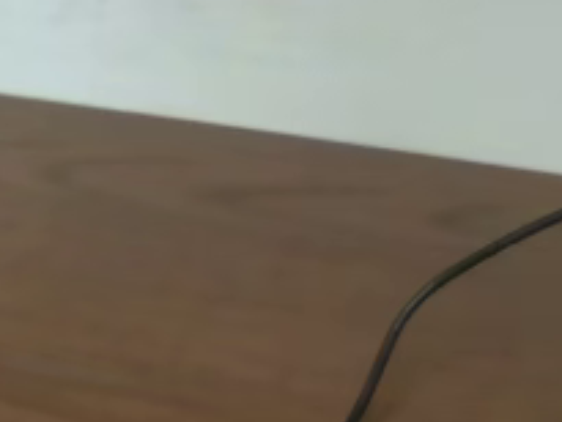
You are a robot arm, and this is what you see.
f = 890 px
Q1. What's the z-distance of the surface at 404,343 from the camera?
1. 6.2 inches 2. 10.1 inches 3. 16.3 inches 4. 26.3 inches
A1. 3.

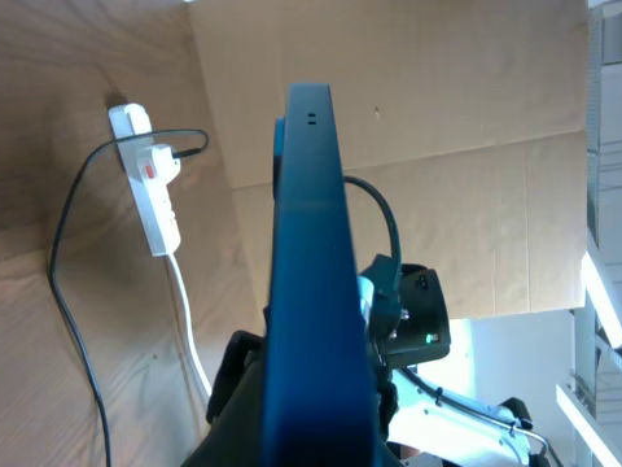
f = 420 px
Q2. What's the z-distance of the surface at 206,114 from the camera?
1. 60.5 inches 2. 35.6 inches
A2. 2.

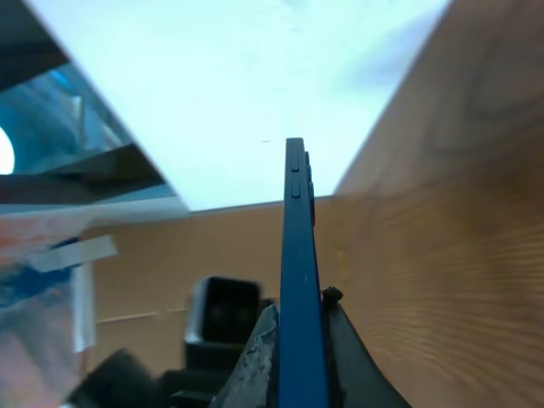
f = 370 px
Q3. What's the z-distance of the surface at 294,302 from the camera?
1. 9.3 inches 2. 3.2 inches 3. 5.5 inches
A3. 2.

